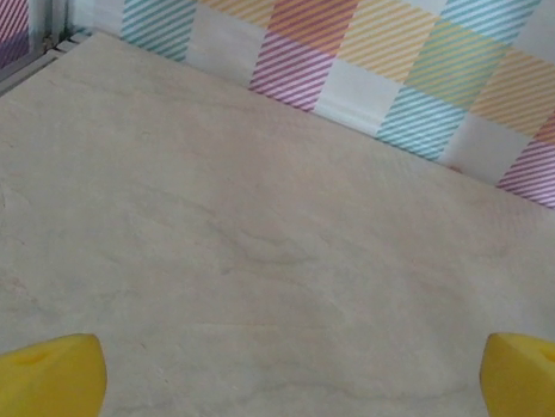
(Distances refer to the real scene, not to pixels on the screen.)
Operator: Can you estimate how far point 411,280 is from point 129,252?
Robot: 24.8 centimetres
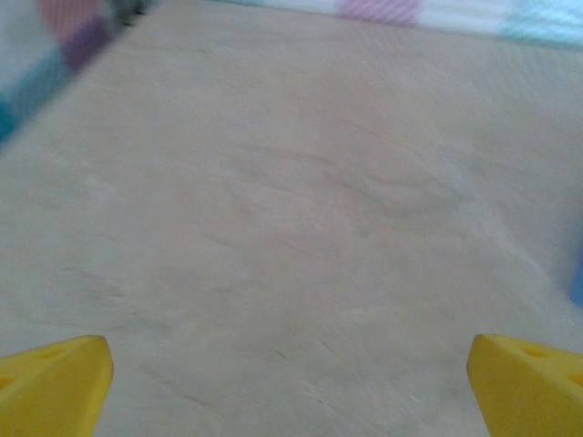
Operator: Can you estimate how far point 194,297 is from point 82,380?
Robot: 10.4 centimetres
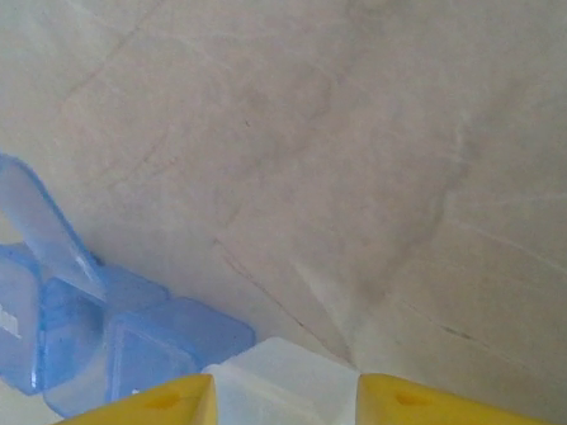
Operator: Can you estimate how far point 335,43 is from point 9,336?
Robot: 12.0 centimetres
